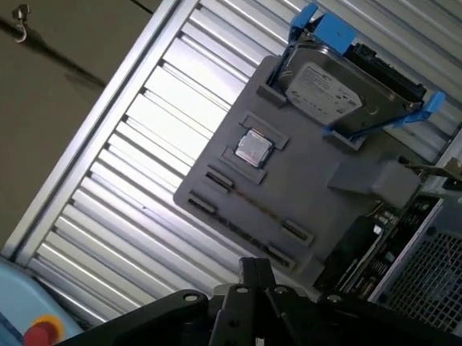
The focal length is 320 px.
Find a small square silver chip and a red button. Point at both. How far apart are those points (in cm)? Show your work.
Small square silver chip: pixel (253, 150), depth ~ 35.7 cm
Red button: pixel (41, 336), depth ~ 33.2 cm
Gap in the image plane ~ 30.3 cm
Depth gap = 35.7 - 33.2 = 2.5 cm
Distance = sqrt(gap in the image plane**2 + depth gap**2) = sqrt(30.3**2 + 2.5**2) = 30.4 cm
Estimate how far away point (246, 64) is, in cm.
37.0
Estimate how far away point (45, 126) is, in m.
1.127
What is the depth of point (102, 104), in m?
0.369
